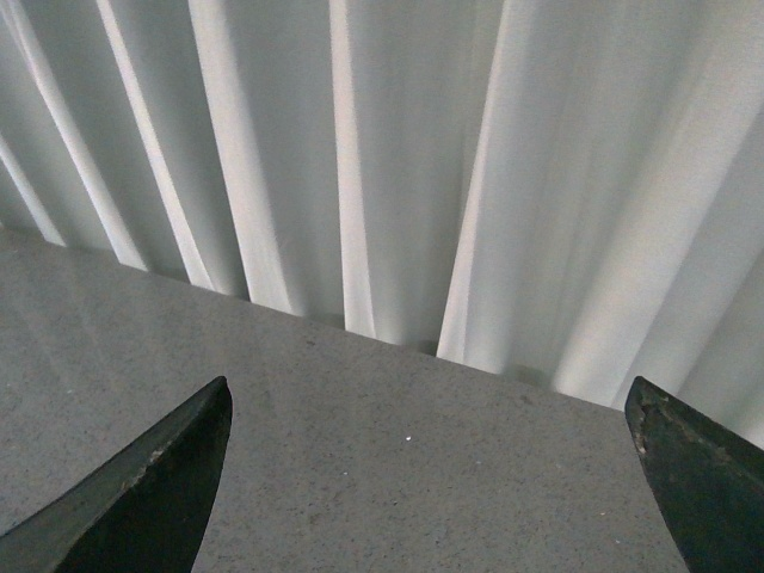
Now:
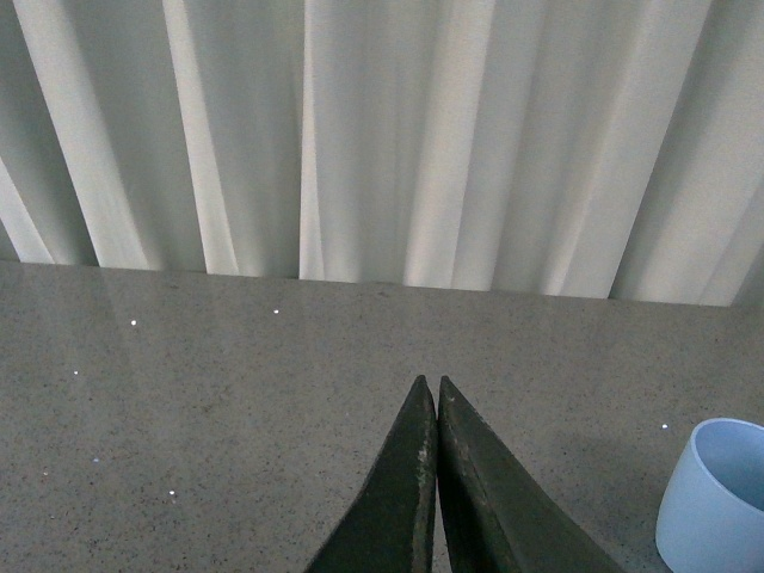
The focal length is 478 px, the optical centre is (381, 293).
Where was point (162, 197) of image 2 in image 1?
[313, 252]
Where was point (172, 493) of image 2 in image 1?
out of view
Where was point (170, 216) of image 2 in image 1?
[318, 269]
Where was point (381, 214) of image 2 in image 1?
[540, 311]
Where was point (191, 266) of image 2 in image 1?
[332, 317]
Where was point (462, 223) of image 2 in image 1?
[640, 346]
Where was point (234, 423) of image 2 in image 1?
[334, 548]
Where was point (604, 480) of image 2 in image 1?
out of view
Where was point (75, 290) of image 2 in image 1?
[226, 328]
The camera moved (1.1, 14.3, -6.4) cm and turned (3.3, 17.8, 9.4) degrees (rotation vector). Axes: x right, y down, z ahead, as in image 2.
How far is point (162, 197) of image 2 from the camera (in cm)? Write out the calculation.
Same point in image 1: (313, 252)
Lens distortion: small
Corrected for the turn = (313, 252) rotated by (-3.3, -17.8, -9.4) degrees = (146, 303)
Disparity in y = 303 − 197 = 106 px
Pixels from centre = 303 − 293 = 10 px
Depth = (focal length × move down − pixels from centre × move ahead) ÷ disparity = (478 × 14.3 − 10 × (-6.4)) ÷ 106 = (6835.4 − (-64)) ÷ 106 = 6899.4 ÷ 106 = 65.1 cm
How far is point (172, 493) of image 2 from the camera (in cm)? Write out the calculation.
Same point in image 1: out of view, so can't triangulate
Depth ≈ 37.7 cm
